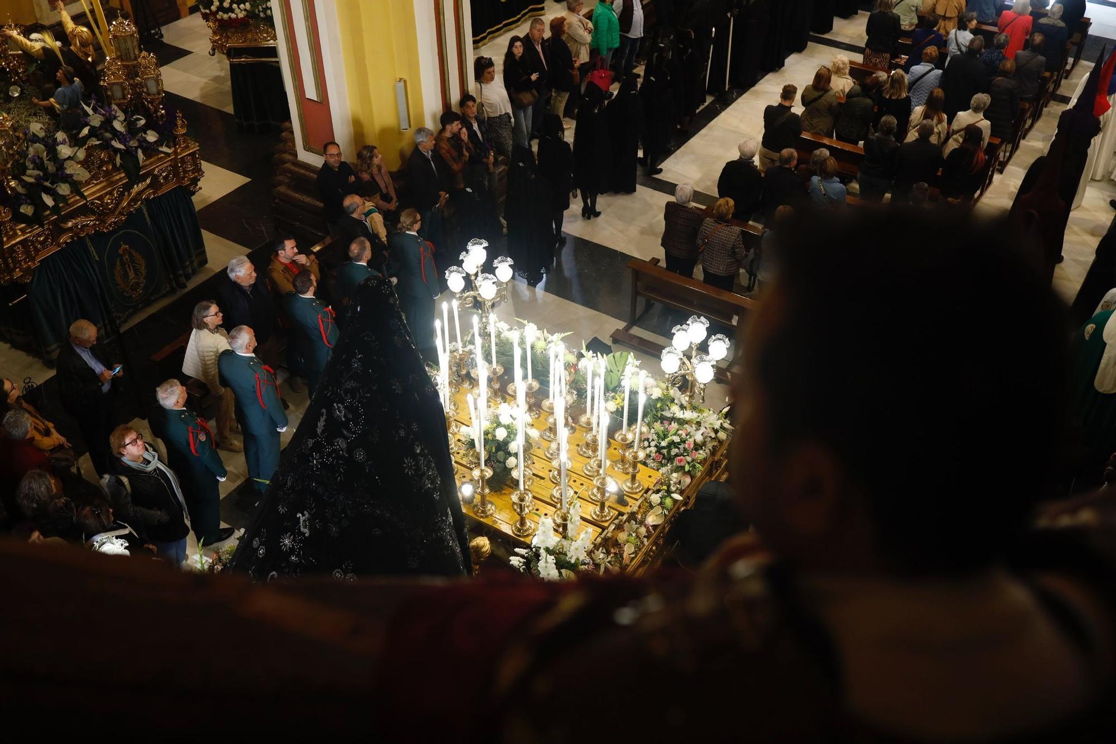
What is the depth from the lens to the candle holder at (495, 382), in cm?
643.8
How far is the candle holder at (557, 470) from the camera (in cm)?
582.8
